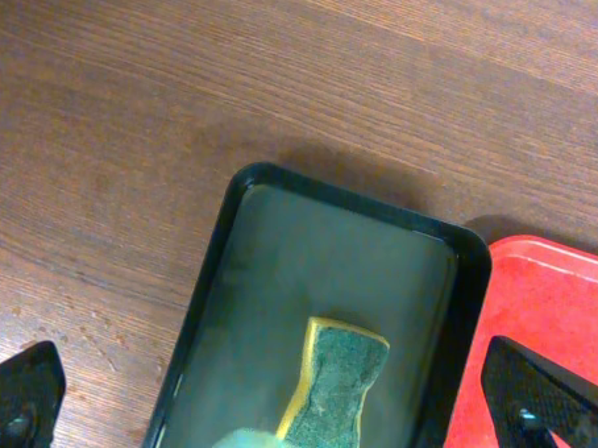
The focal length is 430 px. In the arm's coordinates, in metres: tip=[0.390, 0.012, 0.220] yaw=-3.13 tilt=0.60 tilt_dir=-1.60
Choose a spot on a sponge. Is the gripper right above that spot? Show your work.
Sponge: at (344, 356)
Spot straight below the gripper: (264, 300)
Offset right in the picture ≈ 0.055 m
Offset up in the picture ≈ -0.036 m
Picture right, in the arm's axes = (cos(yaw), sin(yaw)) = (cos(-3.13), sin(-3.13)) = (-1.000, -0.012)
Picture up, in the arm's axes = (-sin(yaw), cos(yaw)) = (0.012, -1.000)
Move = offset right × picture right + offset up × picture up = 0.055 × (-1.000, -0.012) + (-0.036) × (0.012, -1.000) = (-0.055, 0.035) m
Target = tip + move = (0.390, 0.012) + (-0.055, 0.035) = (0.335, 0.047) m
Length of the move = √((-0.055)² + 0.035²) = 0.065 m
Lined up (within 0.02 m)? 0.065 ≥ 0.02, so no
